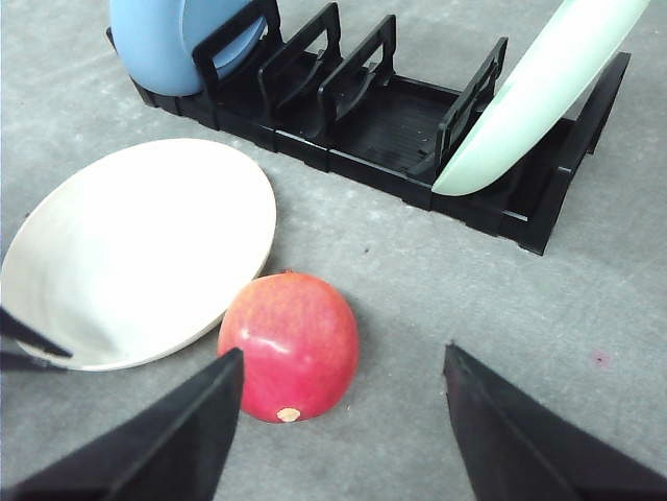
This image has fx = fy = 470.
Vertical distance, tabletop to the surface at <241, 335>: 69 millimeters.
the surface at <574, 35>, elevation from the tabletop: 160 millimeters.
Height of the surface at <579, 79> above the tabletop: 139 millimeters.
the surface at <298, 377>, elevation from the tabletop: 57 millimeters.
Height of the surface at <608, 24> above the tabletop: 160 millimeters.
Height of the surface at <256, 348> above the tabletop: 68 millimeters.
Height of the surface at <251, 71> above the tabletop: 21 millimeters.
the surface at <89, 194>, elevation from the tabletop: 17 millimeters.
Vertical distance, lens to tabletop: 278 millimeters.
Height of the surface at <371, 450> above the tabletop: 0 millimeters.
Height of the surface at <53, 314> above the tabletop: 0 millimeters.
